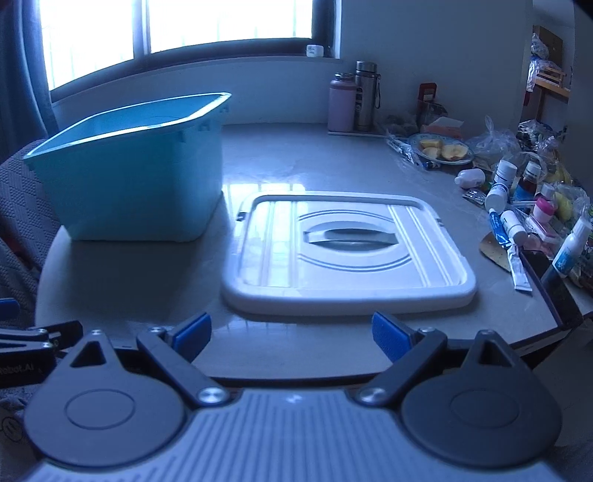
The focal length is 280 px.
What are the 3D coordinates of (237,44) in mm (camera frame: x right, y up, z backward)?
(-218, 761, -803)

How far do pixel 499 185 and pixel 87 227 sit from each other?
79.8cm

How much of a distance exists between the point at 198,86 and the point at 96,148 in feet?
2.25

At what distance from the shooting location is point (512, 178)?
0.47m

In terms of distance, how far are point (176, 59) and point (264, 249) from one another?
37.64 inches

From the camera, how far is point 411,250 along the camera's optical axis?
1.153 feet

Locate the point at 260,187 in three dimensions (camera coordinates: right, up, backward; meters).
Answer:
(-0.065, 0.115, -0.500)

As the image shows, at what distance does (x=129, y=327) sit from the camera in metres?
0.26

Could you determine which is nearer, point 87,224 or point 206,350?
point 206,350

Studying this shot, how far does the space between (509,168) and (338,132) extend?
1.669 ft

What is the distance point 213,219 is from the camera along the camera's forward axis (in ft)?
1.37

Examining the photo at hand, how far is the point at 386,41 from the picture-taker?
2.237 ft

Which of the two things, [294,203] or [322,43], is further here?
[322,43]

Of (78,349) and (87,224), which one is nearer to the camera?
(78,349)

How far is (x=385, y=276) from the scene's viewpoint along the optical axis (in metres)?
0.31

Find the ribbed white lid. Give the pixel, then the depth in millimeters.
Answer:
(348, 248), 353 millimeters

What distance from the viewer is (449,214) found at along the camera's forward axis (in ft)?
1.49

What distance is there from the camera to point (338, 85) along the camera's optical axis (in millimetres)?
711
